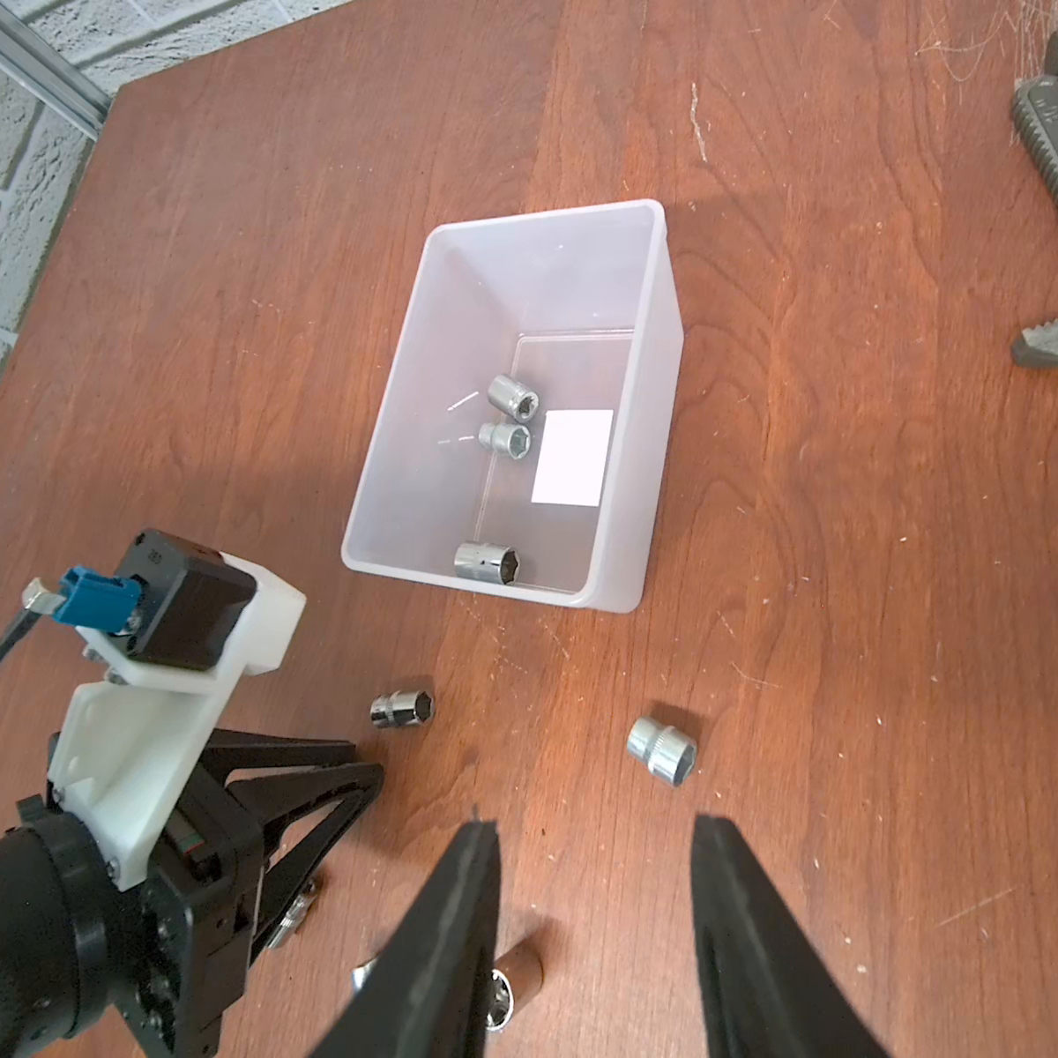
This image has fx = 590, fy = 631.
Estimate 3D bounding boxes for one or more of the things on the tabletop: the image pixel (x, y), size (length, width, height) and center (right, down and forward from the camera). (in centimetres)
- white plastic bin: [579, 306]; [14.5, 11.5, 7.1]; [0.7, -4.3, 26.1] cm

